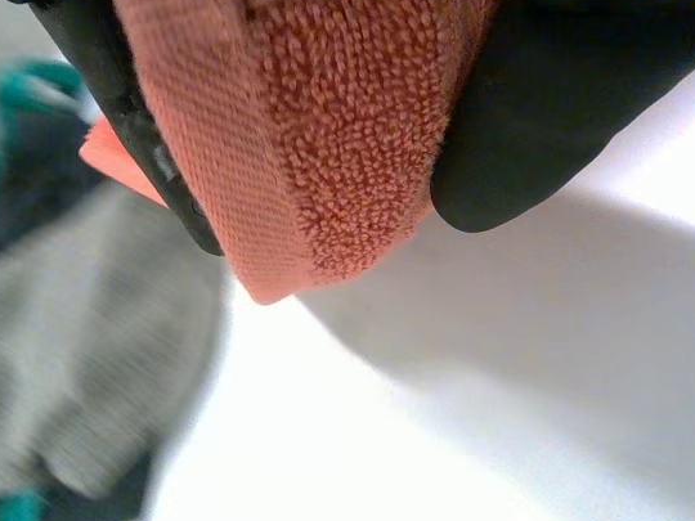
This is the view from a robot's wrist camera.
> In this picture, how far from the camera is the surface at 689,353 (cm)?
About 14.7 centimeters
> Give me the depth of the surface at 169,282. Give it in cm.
About 27.5 centimeters
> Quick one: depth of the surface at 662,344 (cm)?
About 15.0 centimeters
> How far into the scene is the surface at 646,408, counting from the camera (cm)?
About 14.8 centimeters
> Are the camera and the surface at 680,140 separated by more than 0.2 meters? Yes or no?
No
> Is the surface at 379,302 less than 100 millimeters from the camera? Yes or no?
No
